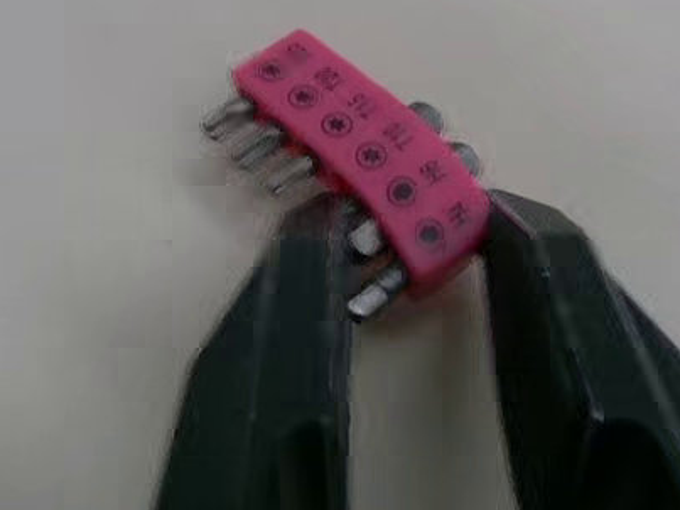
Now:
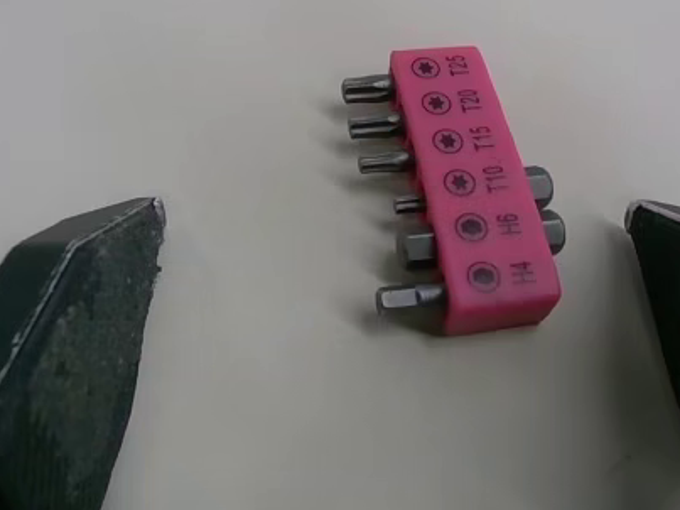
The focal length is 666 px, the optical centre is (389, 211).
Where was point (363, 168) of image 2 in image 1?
moved
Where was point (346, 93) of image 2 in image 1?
moved
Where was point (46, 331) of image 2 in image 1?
on the gripper
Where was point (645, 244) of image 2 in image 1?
on the gripper
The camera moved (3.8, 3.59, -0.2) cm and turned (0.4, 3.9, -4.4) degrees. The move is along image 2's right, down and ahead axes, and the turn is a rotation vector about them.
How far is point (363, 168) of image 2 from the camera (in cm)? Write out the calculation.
Same point in image 1: it moved, so can't triangulate
Depth: about 10.5 cm
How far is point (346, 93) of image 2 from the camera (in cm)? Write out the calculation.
Same point in image 1: it moved, so can't triangulate
Depth: about 11.0 cm
